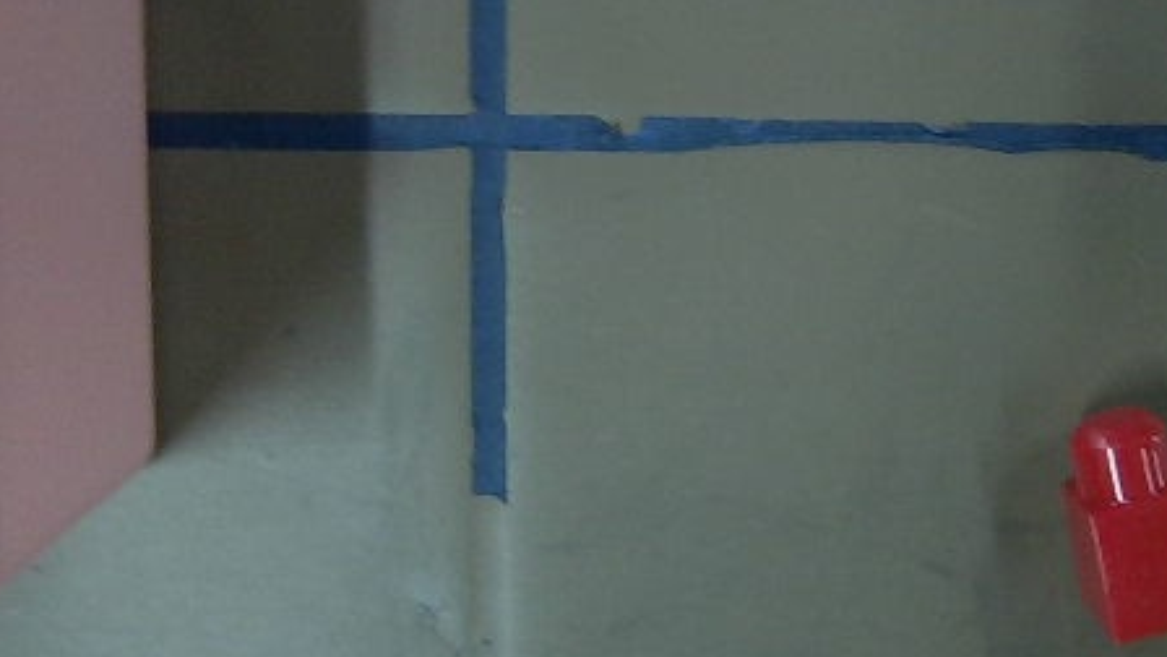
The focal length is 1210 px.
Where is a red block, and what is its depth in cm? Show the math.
Location: (1139, 517)
Endpoints: (1117, 411), (1161, 631)
Size in pixels = sqrt((1161 - 1117)^2 + (631 - 411)^2) = 224 px
Real size: about 5.9 cm
Depth = focal length * real size / size in pixels = 1210 * 5.9 / 224 = 31.9 cm
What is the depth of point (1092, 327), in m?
0.340
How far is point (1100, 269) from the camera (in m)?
0.337
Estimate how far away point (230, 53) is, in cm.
32.6
